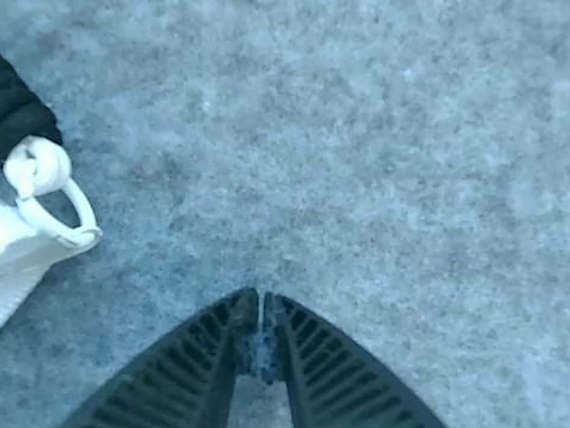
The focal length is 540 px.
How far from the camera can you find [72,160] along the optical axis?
0.435ft

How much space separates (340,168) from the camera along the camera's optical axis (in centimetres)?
12.9

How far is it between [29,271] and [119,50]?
57 mm

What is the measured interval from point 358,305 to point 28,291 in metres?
0.076

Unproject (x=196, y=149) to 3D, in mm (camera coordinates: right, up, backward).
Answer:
(-21, 16, -131)

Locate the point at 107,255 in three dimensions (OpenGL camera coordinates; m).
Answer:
(-0.043, -0.010, -0.131)

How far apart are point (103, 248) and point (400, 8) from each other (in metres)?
0.092

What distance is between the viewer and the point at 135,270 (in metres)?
0.131

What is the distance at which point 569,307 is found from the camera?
0.408 ft

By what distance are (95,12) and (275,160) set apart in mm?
58

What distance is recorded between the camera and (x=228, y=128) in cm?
13.1

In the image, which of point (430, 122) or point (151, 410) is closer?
point (151, 410)

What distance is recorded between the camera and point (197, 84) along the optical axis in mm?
132

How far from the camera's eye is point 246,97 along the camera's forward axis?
13.1 cm

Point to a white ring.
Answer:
[57, 202]

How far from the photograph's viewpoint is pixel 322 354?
0.104m

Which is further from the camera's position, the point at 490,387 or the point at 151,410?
the point at 490,387
